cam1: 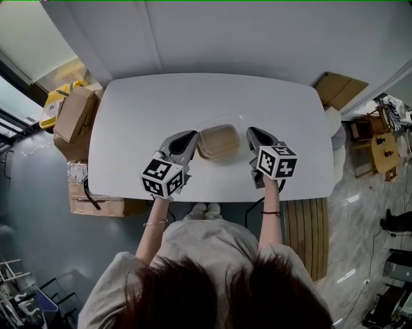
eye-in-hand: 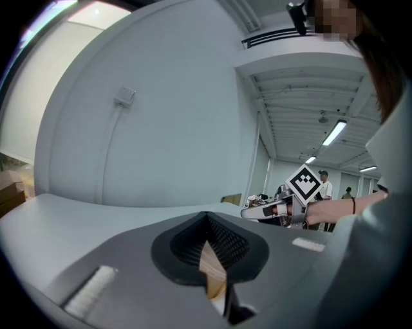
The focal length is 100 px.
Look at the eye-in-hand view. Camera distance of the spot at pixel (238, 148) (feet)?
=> Measured from the camera, the spot at pixel (238, 148) is 4.1 feet away.
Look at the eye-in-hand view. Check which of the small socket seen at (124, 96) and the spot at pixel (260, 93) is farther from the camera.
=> Comparing the small socket seen at (124, 96) with the spot at pixel (260, 93), the object at greater depth is the spot at pixel (260, 93).
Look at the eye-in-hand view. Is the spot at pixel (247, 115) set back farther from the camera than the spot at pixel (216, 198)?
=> Yes.
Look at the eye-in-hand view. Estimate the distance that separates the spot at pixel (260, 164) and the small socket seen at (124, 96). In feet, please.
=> Measured point to point, the spot at pixel (260, 164) and the small socket seen at (124, 96) are 12.2 feet apart.
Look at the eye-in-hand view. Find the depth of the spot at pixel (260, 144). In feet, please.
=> Looking through the camera, the spot at pixel (260, 144) is about 9.6 feet away.
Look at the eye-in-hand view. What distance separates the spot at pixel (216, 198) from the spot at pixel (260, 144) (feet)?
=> As the crow flies, the spot at pixel (216, 198) to the spot at pixel (260, 144) is 9.1 feet.
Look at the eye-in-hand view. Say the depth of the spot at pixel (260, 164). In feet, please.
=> From the lens, the spot at pixel (260, 164) is about 10.4 feet away.
